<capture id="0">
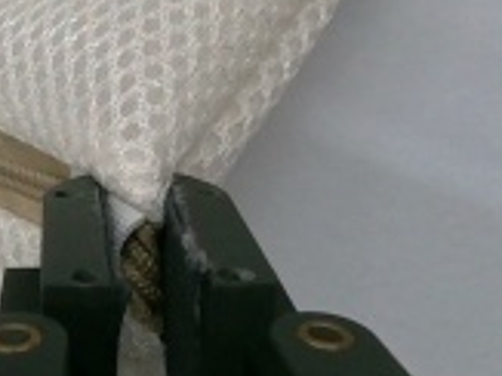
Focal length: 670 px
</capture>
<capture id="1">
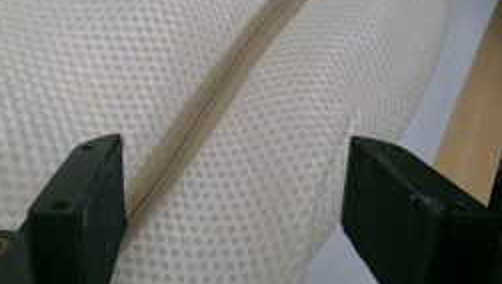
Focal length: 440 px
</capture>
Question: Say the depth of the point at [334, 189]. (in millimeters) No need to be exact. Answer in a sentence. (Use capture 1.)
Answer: I'd estimate 177mm.

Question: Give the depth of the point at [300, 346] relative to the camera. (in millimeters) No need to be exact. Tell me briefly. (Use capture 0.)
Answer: Looks like 72mm.

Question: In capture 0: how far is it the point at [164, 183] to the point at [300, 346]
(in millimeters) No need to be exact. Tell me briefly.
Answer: 51mm

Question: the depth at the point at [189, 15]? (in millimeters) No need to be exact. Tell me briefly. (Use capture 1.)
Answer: Around 183mm.

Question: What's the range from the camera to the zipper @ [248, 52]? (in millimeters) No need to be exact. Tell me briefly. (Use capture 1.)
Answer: Estimated at 191mm.

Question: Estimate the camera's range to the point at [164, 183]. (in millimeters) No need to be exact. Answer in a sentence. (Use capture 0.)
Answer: Its depth is about 115mm.

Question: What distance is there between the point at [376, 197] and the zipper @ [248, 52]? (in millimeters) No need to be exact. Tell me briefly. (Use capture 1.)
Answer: roughly 113mm

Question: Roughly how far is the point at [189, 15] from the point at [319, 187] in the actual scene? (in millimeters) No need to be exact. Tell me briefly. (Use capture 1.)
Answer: About 88mm, straight-line.

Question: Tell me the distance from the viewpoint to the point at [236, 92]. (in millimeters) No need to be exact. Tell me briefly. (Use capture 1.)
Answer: Close to 180mm.

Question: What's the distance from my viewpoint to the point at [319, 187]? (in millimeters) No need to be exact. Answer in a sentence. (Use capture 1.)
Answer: I'd say 170mm.

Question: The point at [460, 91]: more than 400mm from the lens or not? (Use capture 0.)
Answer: nope

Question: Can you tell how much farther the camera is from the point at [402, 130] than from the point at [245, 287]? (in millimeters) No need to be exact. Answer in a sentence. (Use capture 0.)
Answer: The point at [402, 130] is farther by 99mm.

